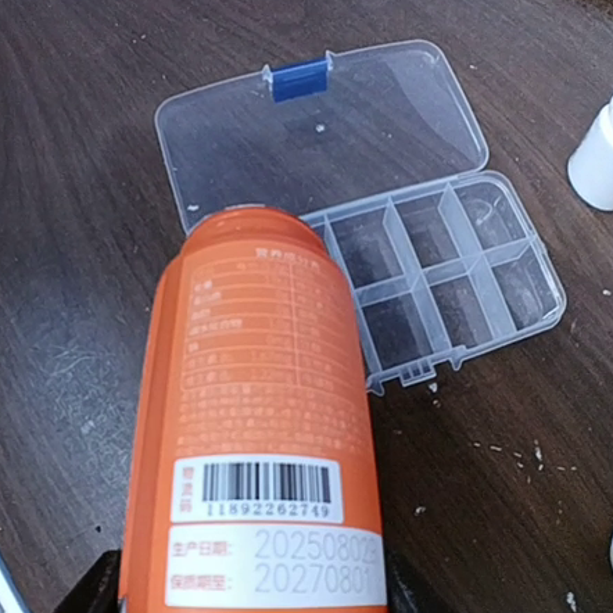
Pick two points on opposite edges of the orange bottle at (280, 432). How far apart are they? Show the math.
True span ≈ 4.6 cm
Edges: (135, 432), (372, 432)
Span in pixels = 372 − 135 = 237 px
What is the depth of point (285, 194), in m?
0.19
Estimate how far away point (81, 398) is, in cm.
18.0
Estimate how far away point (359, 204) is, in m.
0.17
